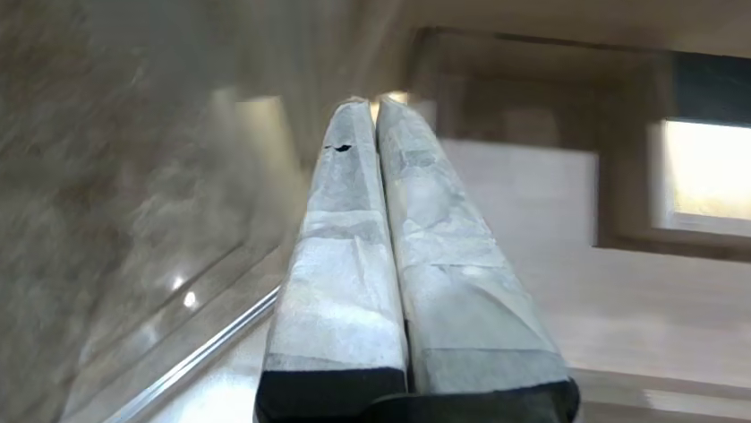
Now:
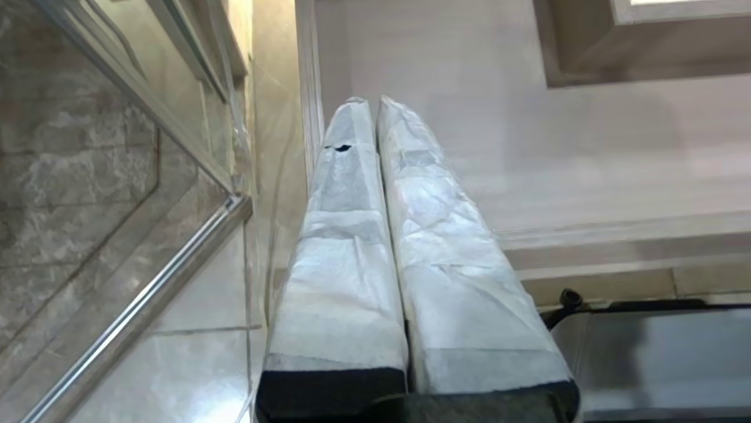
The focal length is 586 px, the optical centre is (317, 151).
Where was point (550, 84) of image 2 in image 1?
[594, 243]
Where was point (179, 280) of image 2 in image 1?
[252, 324]
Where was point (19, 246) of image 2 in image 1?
[123, 270]
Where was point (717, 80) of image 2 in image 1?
[735, 264]
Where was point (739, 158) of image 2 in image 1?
[741, 334]
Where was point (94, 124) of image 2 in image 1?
[200, 176]
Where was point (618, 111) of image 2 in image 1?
[647, 276]
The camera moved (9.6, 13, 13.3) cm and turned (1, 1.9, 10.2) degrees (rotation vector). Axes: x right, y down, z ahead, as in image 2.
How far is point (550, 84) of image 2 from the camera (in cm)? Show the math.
Match in image 1: (594, 243)
Lens distortion: small
Corrected for the turn = (594, 243) rotated by (-1, -1.9, -10.2) degrees = (584, 204)
Parallax in y = 204 − 84 = 120 px
Pixels from centre = 204 − 151 = 53 px
Depth = (focal length × move down − pixels from centre × move ahead) / parallax = (586 × 13 − 53 × 13.3) / 120 = (7618 − 704.9) / 120 = 6913.1 / 120 = 57.6 cm
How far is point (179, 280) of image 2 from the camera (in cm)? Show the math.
Match in image 1: (252, 324)
Lens distortion: small
Corrected for the turn = (252, 324) rotated by (-1, -1.9, -10.2) degrees = (265, 346)
Parallax in x = 265 − 179 = 86 px
Pixels from centre = 265 − 317 = -52 px
Depth = (focal length × move right − pixels from centre × move ahead) / parallax = (586 × 9.6 − (-52) × 13.3) / 86 = (5625.6 − (-691.6)) / 86 = 6317.2 / 86 = 73.5 cm
